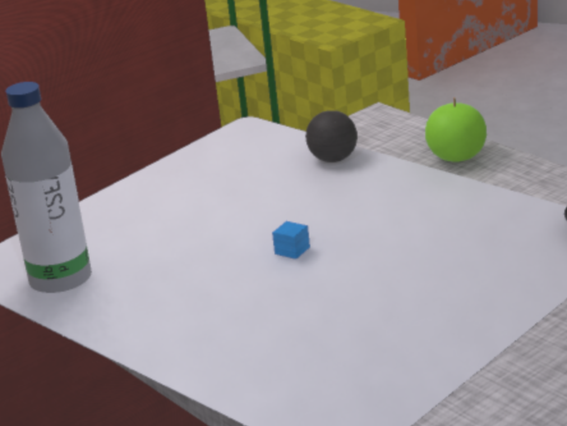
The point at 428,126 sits 5 feet from the camera.
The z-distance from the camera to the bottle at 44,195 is 4 feet.
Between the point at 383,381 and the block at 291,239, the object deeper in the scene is the block at 291,239.
